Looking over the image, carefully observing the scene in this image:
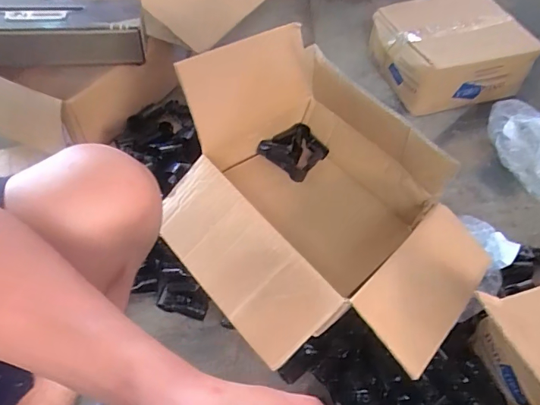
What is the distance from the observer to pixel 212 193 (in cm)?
65.6

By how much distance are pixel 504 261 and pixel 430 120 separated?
48.6 cm

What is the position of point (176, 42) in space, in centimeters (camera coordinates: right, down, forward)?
(-20.8, -35.5, 97.5)

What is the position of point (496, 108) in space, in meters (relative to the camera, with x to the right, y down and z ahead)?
(0.546, -0.228, 1.056)

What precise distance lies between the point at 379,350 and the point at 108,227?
0.481 m

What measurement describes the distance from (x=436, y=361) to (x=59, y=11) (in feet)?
3.052

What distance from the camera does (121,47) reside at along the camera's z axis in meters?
0.885

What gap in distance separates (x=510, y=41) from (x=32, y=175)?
3.659ft

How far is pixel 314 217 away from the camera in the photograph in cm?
80.2

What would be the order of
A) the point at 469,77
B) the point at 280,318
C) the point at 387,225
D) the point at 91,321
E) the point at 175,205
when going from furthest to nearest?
1. the point at 469,77
2. the point at 387,225
3. the point at 175,205
4. the point at 280,318
5. the point at 91,321

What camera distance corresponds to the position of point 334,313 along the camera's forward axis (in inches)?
23.41

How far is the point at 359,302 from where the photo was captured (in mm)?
594

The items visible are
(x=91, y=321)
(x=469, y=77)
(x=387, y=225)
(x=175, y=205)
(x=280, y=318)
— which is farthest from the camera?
(x=469, y=77)

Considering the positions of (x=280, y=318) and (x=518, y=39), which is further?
(x=518, y=39)

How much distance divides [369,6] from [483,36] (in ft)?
1.711

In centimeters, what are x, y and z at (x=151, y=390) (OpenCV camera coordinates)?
(-7.2, 11.4, 26.6)

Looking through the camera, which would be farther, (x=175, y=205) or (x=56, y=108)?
(x=56, y=108)

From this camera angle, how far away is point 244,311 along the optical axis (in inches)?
24.19

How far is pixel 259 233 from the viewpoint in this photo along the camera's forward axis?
0.620 m

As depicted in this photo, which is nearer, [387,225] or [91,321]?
[91,321]

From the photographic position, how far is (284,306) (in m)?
0.605

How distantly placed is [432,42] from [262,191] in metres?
0.599

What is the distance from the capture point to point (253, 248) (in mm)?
621
